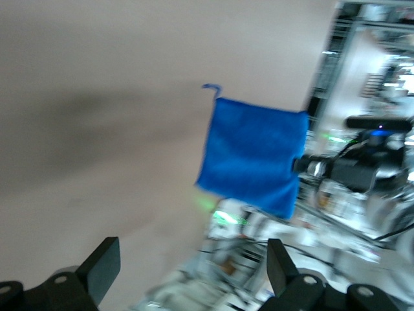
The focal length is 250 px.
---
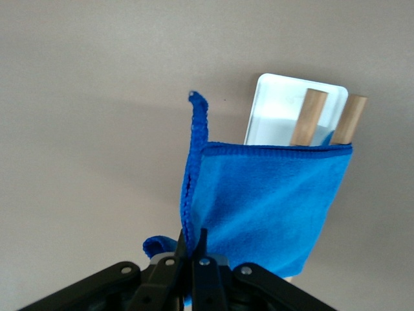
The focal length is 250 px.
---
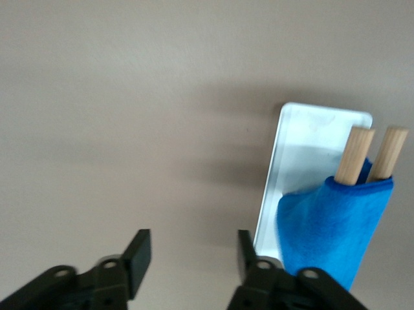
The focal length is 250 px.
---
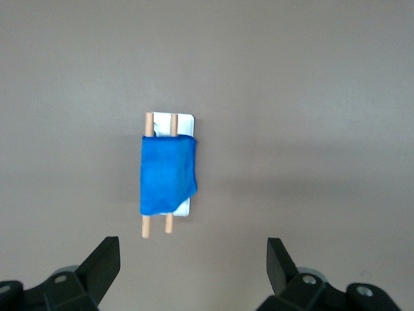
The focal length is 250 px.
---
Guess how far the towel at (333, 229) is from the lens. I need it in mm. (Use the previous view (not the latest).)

212

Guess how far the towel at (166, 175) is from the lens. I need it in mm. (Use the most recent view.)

483

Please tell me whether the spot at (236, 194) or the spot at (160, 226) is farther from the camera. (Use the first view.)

spot at (160, 226)

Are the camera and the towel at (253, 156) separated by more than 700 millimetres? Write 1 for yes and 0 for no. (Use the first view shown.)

0

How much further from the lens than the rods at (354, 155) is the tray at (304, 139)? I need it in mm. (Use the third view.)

128

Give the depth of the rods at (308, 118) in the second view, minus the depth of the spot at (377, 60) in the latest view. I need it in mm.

-378

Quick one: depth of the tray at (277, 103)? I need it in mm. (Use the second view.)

310

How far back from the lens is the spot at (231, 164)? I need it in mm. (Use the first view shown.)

417

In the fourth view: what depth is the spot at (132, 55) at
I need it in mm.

570

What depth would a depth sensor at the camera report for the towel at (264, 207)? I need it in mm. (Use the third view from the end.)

191

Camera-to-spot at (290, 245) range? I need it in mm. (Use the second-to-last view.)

258

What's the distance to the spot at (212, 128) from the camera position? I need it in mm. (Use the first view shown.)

431

